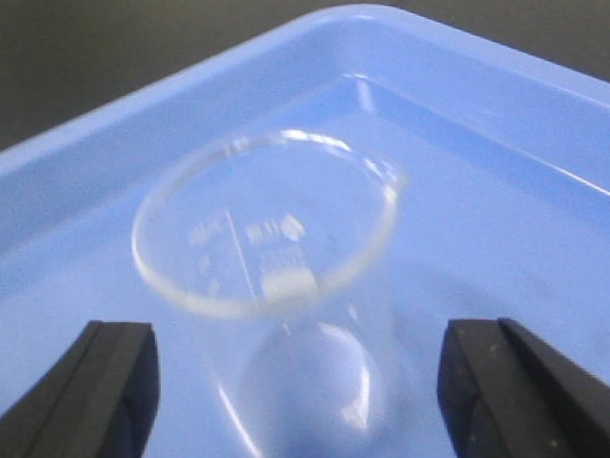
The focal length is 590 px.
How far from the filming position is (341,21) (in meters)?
0.295

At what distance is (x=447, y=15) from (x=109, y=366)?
1.108ft

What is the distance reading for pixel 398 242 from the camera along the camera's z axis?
0.230 m

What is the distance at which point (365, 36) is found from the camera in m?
0.292

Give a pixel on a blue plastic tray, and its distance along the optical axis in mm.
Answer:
(516, 90), 236 mm

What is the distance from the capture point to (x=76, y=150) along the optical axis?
0.245m

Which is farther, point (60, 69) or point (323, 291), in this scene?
point (60, 69)

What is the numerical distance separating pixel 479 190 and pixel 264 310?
0.350 ft

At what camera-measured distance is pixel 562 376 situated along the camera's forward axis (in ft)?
0.286

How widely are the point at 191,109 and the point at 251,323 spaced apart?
10.9 centimetres

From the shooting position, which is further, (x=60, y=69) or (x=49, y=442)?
(x=60, y=69)

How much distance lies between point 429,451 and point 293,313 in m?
0.065

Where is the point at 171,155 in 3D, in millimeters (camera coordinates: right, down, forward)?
(-61, -33, 267)

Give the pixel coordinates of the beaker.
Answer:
(265,297)

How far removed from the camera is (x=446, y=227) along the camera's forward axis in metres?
0.231

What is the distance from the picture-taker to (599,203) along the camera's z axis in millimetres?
223

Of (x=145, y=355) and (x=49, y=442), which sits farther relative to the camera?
(x=145, y=355)

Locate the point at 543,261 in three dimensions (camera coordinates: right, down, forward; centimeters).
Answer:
(8.5, 1.1, 21.3)

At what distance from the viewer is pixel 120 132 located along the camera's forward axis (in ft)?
0.830
